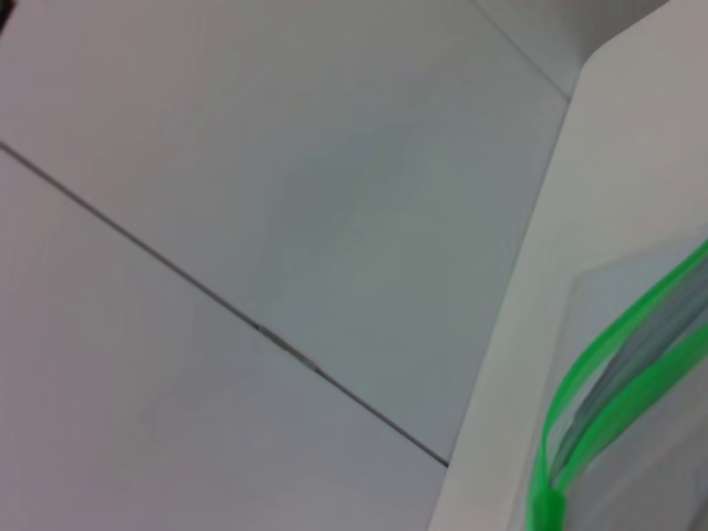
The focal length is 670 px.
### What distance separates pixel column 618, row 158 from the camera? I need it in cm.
51.6 centimetres

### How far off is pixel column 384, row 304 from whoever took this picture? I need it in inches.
18.1 inches

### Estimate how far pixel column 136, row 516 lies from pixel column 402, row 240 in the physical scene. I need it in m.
0.247 metres

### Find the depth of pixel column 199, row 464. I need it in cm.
37.3 centimetres

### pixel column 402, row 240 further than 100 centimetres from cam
no

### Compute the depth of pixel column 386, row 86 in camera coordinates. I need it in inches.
19.9 inches

